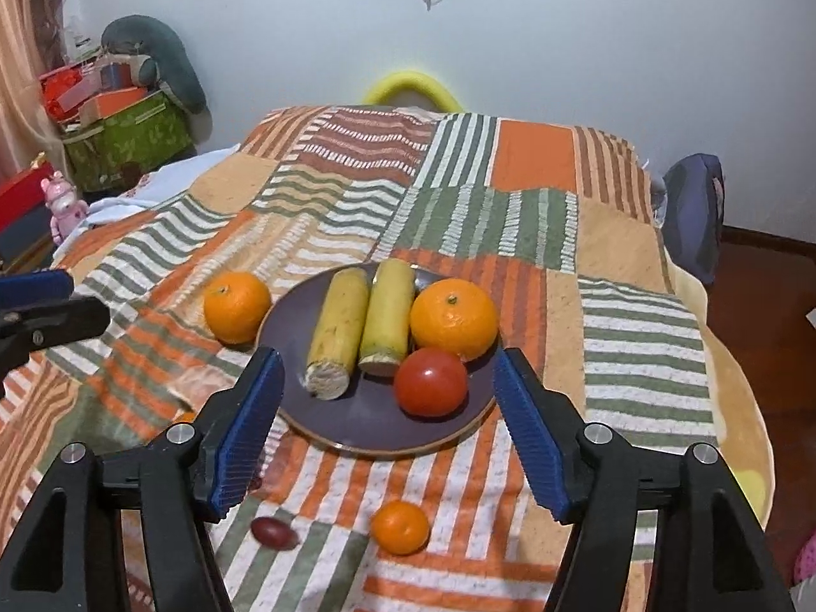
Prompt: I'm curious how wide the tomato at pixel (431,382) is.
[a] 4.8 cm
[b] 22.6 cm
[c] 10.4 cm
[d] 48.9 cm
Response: a

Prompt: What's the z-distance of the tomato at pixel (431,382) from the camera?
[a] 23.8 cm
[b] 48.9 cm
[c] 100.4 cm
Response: a

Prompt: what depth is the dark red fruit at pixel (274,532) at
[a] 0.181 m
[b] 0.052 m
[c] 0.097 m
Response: a

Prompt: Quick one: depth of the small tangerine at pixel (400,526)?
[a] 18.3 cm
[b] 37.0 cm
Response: a

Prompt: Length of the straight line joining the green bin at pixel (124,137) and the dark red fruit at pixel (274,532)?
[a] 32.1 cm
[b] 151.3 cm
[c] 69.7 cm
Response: b

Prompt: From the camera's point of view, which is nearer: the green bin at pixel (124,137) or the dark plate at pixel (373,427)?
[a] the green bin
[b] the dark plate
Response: b

